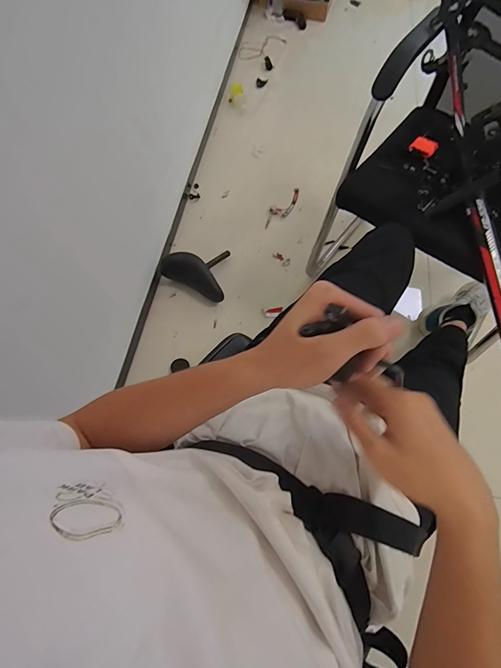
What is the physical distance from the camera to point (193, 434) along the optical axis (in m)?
0.429

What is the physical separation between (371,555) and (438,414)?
0.543ft

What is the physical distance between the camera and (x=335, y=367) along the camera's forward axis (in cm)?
25.6

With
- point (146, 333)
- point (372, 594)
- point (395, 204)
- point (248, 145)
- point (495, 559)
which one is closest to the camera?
point (495, 559)

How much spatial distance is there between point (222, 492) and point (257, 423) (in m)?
0.102

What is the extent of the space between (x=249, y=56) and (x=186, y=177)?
3.154ft

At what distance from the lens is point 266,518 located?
11.35 inches

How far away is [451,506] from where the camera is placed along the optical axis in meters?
0.267

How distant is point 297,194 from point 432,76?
1.889 feet

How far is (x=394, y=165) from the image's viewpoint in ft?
2.702

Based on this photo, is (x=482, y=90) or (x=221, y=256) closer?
(x=482, y=90)

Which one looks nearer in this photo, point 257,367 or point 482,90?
point 257,367

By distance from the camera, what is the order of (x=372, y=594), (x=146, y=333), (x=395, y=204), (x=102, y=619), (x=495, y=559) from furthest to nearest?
(x=146, y=333) → (x=395, y=204) → (x=372, y=594) → (x=495, y=559) → (x=102, y=619)

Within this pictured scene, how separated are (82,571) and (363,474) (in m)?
0.276

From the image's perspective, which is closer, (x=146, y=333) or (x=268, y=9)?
(x=146, y=333)

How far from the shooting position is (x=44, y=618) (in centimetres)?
17.6

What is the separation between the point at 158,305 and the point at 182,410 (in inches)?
35.99

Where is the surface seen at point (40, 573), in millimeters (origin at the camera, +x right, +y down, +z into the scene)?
(-111, 126, 189)

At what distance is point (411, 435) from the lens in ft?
0.933

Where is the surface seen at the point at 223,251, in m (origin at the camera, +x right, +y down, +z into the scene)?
(-0.095, -0.293, 1.272)

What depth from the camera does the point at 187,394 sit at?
0.328m

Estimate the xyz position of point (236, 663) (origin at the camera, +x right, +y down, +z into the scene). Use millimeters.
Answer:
(-8, 187, 203)

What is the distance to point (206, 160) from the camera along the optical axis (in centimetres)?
149.0
